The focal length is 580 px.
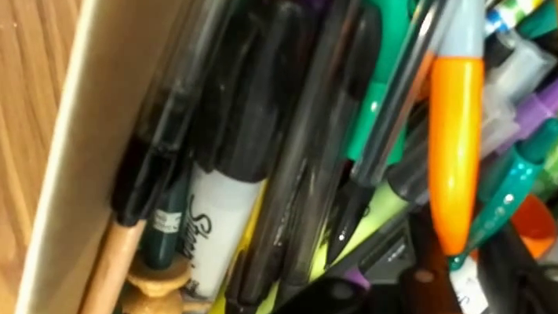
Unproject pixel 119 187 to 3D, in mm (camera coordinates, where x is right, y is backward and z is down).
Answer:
(-36, -138, 7)

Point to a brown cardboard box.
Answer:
[107,109]

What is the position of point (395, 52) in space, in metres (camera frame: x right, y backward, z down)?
(0.028, -0.138, -0.025)

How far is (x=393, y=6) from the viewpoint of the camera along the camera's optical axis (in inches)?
5.36

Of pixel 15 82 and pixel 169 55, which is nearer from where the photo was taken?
pixel 169 55

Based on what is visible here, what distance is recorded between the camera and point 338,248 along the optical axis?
0.164 m

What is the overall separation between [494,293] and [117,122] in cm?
9.7

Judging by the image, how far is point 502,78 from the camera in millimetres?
151

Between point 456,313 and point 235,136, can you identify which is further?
point 235,136

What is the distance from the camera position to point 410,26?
5.19 inches

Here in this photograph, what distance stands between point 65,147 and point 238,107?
0.149ft

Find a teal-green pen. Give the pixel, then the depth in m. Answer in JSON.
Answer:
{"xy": [513, 184], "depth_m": 0.145}

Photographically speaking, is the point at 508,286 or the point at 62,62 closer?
the point at 508,286

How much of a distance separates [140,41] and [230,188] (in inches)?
1.85

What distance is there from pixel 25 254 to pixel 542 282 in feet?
0.658

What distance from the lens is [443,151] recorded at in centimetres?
13.7

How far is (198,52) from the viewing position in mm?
136

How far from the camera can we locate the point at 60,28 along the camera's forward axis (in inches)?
7.91

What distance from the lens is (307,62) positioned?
5.47 inches

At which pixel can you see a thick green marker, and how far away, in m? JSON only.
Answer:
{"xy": [394, 6], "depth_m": 0.136}
